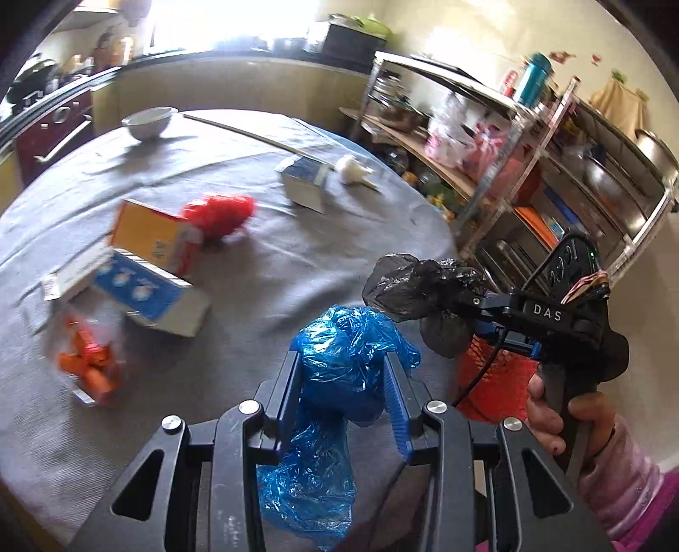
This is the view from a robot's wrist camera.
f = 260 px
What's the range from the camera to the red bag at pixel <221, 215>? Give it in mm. Maybe 231 mm.
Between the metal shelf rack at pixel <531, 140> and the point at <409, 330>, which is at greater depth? the metal shelf rack at pixel <531, 140>
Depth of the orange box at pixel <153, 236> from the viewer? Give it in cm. 17 cm or so.
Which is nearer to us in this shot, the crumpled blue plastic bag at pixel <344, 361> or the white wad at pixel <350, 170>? Going with the crumpled blue plastic bag.
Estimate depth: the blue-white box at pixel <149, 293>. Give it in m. Maybe 0.14 m.
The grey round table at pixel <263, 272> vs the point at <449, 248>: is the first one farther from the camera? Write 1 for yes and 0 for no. 0
